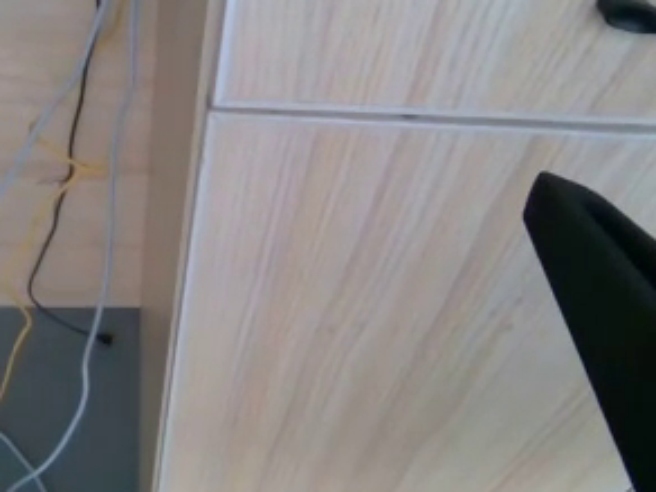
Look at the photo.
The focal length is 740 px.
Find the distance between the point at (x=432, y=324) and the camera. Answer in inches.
21.4
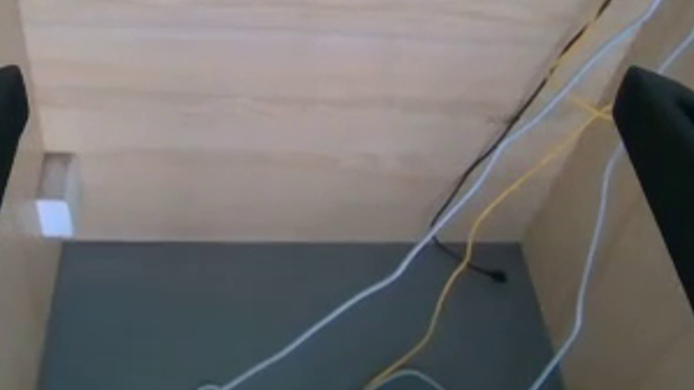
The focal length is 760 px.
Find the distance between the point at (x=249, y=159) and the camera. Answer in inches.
41.8
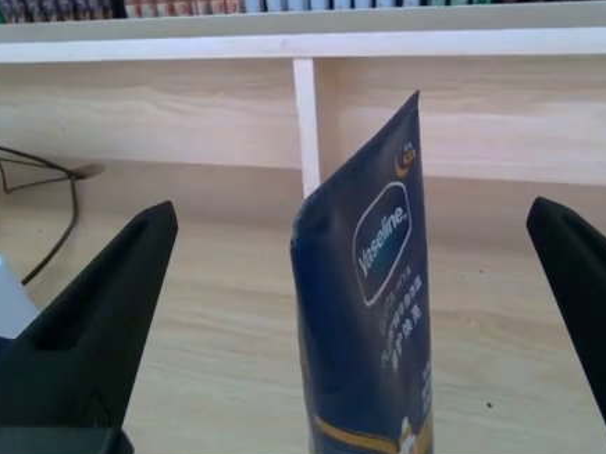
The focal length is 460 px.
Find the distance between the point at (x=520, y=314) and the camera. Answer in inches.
12.7
